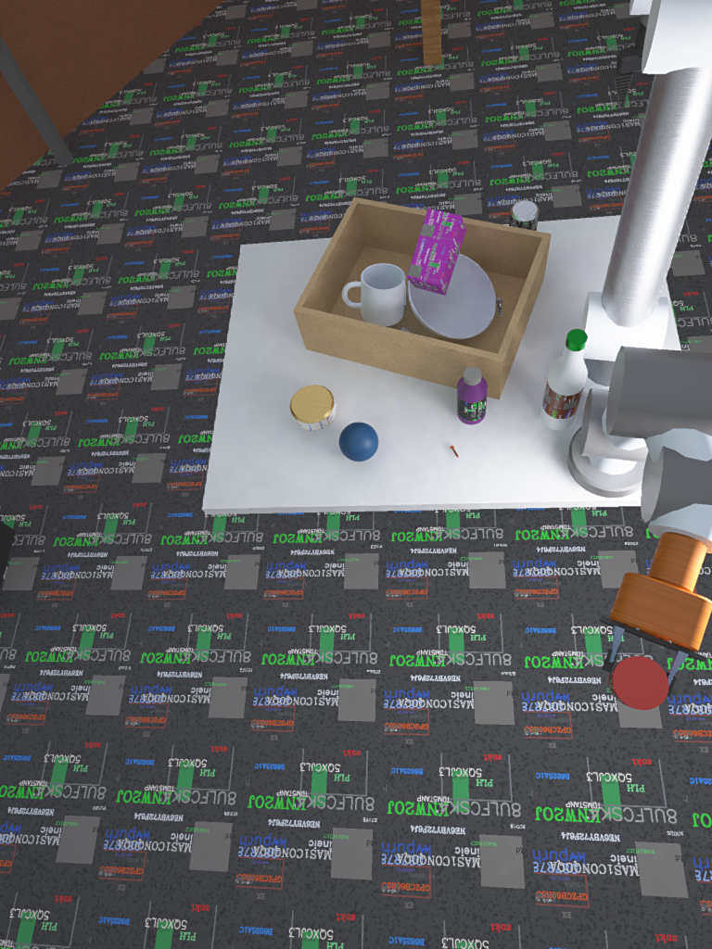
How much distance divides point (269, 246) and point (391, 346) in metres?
0.464

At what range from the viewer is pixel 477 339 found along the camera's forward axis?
4.275ft

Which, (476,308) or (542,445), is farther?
(476,308)

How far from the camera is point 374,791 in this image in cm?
178.6

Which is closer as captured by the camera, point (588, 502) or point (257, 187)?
point (588, 502)

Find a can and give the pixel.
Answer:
(313, 407)

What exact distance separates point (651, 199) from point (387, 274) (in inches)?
20.39

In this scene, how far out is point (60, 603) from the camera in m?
2.151

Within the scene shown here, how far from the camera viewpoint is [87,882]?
1.785 metres

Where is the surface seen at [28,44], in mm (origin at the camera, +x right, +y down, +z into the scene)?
(-1411, -1853, 2884)

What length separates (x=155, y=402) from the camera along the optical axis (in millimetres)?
2451

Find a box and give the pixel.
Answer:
[437,251]

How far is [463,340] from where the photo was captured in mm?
1307

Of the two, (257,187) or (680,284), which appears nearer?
(680,284)

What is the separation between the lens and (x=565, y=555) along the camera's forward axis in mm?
1995

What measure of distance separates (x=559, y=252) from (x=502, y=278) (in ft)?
0.440

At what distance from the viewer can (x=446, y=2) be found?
327.5 cm

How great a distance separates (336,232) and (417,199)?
156.4 cm

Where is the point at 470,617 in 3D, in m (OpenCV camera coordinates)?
(0.334, 0.417, 1.953)
